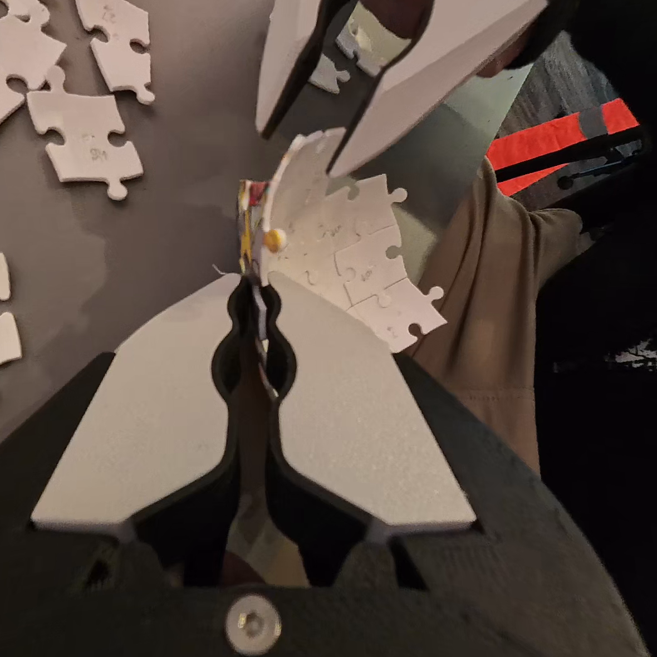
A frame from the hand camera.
depth of the grey table located at x=184, y=9
Answer:
Approximately 15.9 centimetres.
The spot at pixel x=552, y=418 closer than the spot at pixel x=393, y=205? (yes/no)
Answer:
no
How much distance separates the camera from the spot at pixel x=637, y=325?
Answer:
Close to 28.3 centimetres.
Tell me: the spot at pixel x=381, y=429 or the spot at pixel x=451, y=304, which is nearer the camera?
Answer:
It looks like the spot at pixel x=381, y=429 is nearer.
Identify whichever of the spot at pixel x=572, y=241 and the spot at pixel x=23, y=265 lies farther from the camera.
Answer:
Probably the spot at pixel x=572, y=241.
